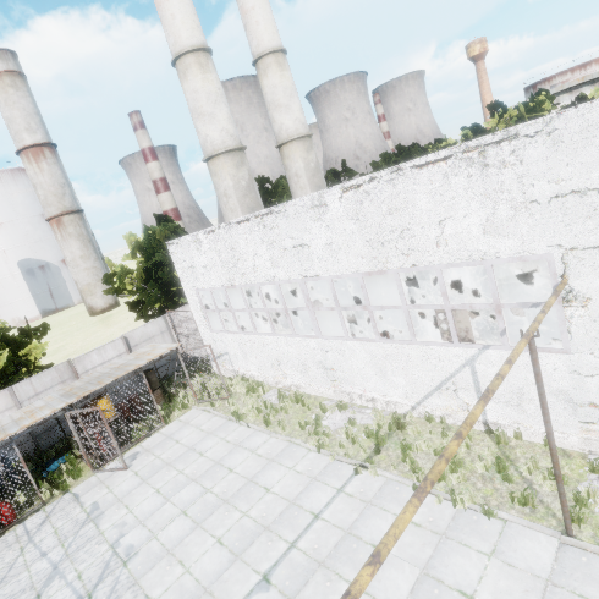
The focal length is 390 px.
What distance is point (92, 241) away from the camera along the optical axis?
62.5m

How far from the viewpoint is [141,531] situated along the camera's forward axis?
12.0 m

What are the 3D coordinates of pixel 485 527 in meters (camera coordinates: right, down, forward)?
(4.08, 5.02, 9.12)

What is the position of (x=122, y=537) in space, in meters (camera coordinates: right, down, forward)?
(-5.46, 7.30, 11.95)

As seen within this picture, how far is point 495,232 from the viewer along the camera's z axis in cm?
956

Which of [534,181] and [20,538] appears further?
[20,538]

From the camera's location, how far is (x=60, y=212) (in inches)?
2318

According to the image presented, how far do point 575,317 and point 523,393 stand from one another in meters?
2.56

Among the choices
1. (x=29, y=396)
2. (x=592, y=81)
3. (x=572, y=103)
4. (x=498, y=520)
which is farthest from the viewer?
(x=592, y=81)

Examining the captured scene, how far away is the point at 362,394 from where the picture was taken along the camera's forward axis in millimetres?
14880

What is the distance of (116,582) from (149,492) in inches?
135

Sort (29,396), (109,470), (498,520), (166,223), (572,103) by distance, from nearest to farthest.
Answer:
(498,520)
(109,470)
(29,396)
(166,223)
(572,103)

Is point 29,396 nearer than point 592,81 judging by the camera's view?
Yes

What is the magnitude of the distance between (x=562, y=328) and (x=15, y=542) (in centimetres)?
1804

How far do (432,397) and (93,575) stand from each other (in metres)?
11.1

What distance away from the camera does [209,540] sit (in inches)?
429

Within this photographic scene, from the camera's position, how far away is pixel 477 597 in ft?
25.7

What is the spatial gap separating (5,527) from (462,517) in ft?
50.7

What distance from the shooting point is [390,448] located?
1243 cm

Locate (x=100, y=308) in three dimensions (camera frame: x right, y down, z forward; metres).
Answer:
(-33.08, 1.47, 62.92)

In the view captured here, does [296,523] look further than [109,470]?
No

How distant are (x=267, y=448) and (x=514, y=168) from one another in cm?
1148

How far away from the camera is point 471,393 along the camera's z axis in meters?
11.8
